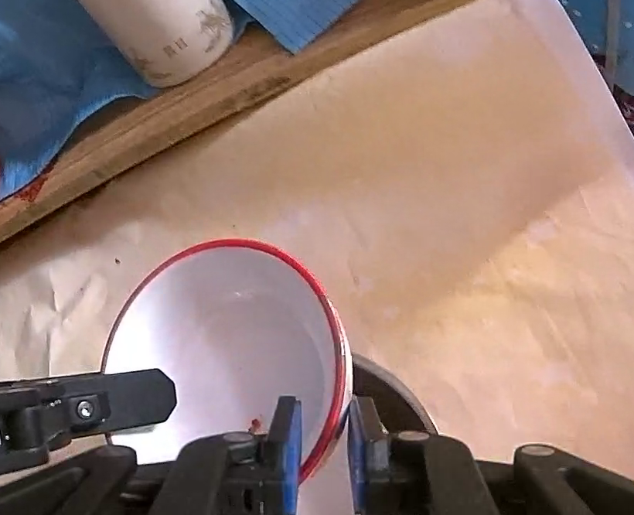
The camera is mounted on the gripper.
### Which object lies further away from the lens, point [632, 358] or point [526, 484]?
Point [632, 358]

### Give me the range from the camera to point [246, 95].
28.9 cm

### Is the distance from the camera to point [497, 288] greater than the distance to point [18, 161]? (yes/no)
No

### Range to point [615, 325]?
21.4 cm

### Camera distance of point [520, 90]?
24.8 cm

